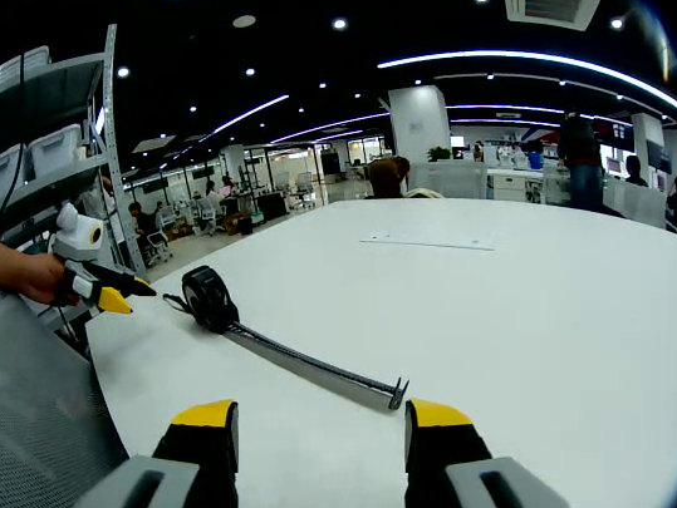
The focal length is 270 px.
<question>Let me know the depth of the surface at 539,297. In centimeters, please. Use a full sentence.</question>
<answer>Looking through the camera, the surface at 539,297 is about 28.4 centimeters away.</answer>
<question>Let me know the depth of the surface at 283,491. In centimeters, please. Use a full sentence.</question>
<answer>Looking through the camera, the surface at 283,491 is about 12.1 centimeters away.</answer>
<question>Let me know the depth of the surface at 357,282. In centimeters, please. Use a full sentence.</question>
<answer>Looking through the camera, the surface at 357,282 is about 41.4 centimeters away.</answer>
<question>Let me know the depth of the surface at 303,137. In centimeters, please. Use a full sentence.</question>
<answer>Looking through the camera, the surface at 303,137 is about 552.2 centimeters away.</answer>
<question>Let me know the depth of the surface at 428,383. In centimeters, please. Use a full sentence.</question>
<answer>Looking through the camera, the surface at 428,383 is about 20.2 centimeters away.</answer>
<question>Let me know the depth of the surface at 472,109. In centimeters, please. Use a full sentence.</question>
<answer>Looking through the camera, the surface at 472,109 is about 530.9 centimeters away.</answer>
